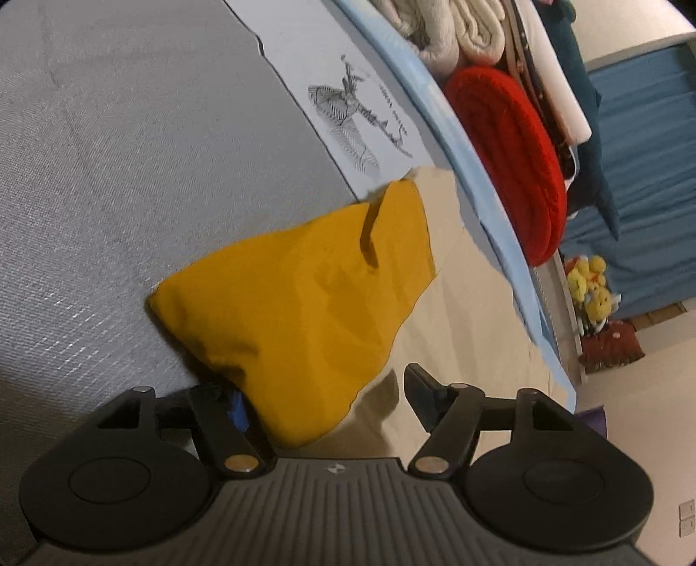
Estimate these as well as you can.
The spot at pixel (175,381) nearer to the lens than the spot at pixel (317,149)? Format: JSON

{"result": true}

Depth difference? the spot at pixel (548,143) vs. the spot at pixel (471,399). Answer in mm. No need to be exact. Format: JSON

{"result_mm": 585}

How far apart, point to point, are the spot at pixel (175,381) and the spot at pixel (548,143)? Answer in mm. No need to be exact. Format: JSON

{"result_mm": 953}

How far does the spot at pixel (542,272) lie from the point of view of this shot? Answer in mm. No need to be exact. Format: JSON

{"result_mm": 1312}

